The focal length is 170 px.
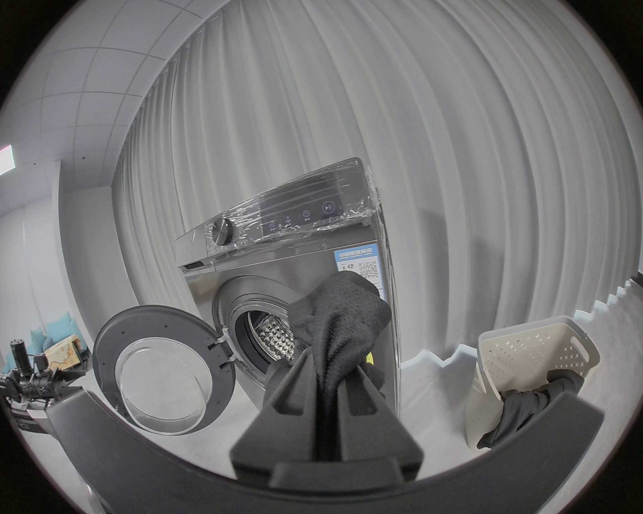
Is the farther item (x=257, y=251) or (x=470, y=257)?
(x=470, y=257)

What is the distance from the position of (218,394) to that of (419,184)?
1.05m

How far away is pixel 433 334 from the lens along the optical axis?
73.1cm

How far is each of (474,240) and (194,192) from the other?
152.3 centimetres

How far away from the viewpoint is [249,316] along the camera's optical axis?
543 mm

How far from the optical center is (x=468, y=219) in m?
0.56

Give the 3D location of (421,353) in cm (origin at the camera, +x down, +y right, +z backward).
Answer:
(52.5, 53.5, -78.4)

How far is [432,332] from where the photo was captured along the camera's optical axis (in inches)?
28.87

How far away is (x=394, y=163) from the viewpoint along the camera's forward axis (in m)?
0.59

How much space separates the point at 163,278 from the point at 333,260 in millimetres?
2108

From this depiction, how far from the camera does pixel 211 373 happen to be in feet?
1.41

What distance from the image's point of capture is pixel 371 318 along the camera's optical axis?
76 millimetres

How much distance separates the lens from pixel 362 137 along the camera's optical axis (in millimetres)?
553

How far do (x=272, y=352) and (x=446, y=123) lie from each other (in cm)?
110.4

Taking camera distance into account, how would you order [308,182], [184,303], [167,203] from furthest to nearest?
[184,303] → [167,203] → [308,182]

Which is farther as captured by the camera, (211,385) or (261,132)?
(261,132)

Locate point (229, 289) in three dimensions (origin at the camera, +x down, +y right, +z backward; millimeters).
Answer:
(86, -243, -418)

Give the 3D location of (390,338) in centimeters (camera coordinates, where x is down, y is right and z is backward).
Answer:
(15.0, 12.6, -28.9)

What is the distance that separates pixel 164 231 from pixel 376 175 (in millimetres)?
1713

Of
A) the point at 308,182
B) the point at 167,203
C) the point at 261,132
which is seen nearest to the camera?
the point at 308,182

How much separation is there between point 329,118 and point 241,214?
629mm

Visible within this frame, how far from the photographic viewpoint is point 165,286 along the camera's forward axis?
58.16 inches

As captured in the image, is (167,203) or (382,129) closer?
(382,129)
